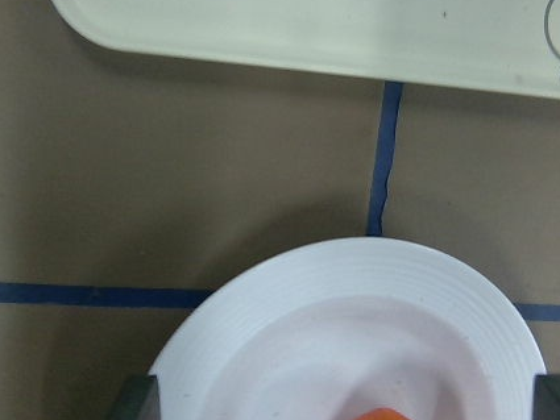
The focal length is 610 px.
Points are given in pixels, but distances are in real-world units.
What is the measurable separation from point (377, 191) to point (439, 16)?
103 mm

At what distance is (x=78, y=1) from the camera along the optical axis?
29.0 centimetres

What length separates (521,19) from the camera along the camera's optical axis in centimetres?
33.7

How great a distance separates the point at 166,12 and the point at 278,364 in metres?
0.188

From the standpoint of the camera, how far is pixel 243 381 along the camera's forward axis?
12.38 inches

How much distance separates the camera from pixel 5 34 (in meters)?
0.290

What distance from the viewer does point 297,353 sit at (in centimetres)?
32.4

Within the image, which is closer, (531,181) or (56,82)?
(56,82)

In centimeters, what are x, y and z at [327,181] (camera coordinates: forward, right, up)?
(33.3, 2.6, 1.6)

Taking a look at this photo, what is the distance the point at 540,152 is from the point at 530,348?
11.3 centimetres

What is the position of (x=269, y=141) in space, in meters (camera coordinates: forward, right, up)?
(0.323, -0.006, 0.036)

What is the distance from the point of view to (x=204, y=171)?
31.9cm

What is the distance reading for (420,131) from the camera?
0.338 metres

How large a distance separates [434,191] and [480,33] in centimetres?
9.3

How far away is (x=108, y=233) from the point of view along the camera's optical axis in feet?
1.034

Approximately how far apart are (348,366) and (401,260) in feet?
0.231

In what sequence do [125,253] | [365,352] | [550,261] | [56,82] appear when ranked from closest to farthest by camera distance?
[56,82] < [125,253] < [365,352] < [550,261]

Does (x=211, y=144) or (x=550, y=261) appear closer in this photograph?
(x=211, y=144)

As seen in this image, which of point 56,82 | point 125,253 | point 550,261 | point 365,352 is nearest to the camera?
point 56,82

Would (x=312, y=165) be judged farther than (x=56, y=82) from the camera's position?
Yes

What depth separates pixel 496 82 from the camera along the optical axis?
0.340 m

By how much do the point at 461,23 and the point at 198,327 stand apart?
0.215 metres

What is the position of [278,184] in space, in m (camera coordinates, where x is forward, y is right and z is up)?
(0.328, -0.001, 0.014)
